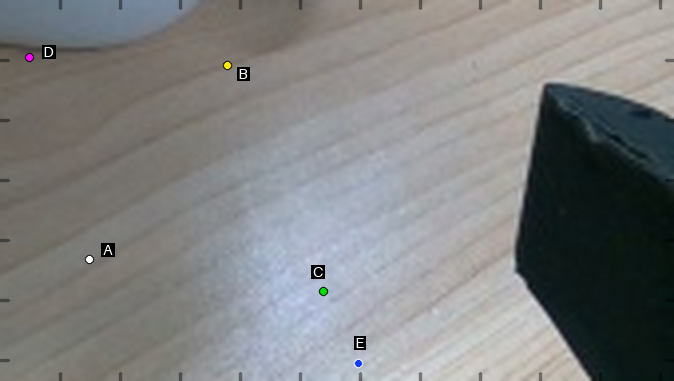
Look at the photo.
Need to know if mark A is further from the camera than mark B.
no
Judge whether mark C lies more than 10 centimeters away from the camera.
yes
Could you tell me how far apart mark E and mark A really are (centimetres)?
6.1 centimeters
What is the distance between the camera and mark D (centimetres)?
19.4 centimeters
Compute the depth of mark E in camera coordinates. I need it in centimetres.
18.6 centimeters
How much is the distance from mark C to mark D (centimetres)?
8.7 centimeters
